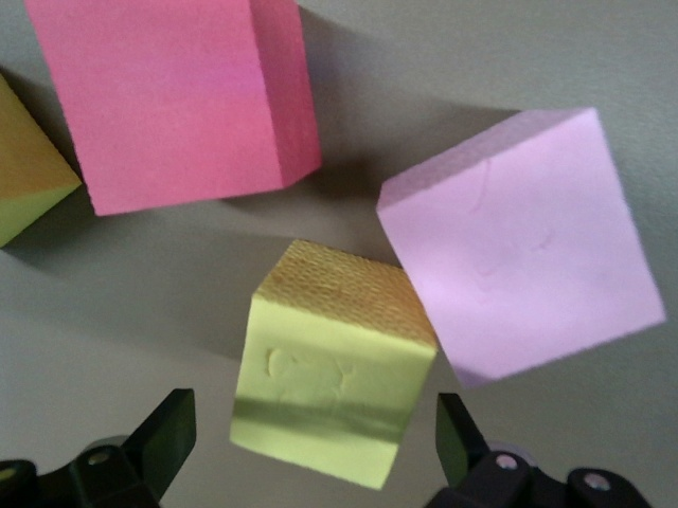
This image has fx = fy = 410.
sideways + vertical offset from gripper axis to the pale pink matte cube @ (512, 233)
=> Right: 5.6 centimeters / up: 7.4 centimeters
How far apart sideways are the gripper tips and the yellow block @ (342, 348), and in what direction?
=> Right: 1.0 centimeters
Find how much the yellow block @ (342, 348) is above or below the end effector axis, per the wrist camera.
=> Up: 3.7 centimeters
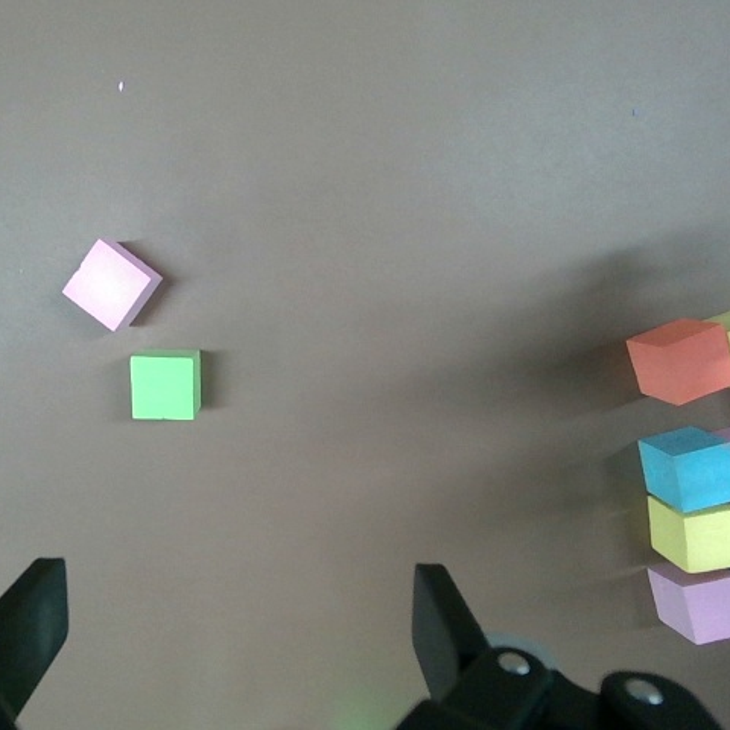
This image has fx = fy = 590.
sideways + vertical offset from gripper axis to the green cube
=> Left: 9.5 centimeters / up: 1.1 centimeters
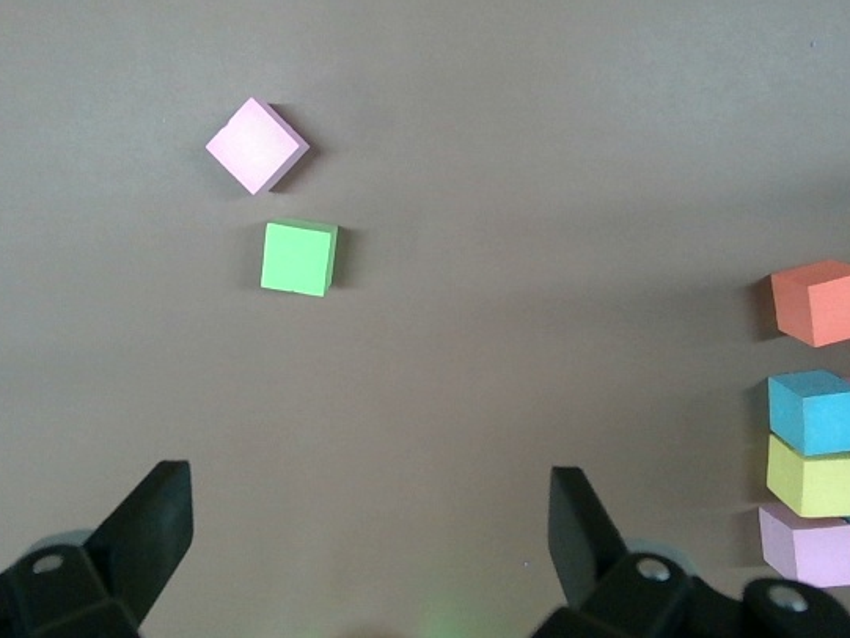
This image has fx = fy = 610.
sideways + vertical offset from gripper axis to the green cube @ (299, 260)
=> Left: 9.2 centimeters / up: 3.4 centimeters
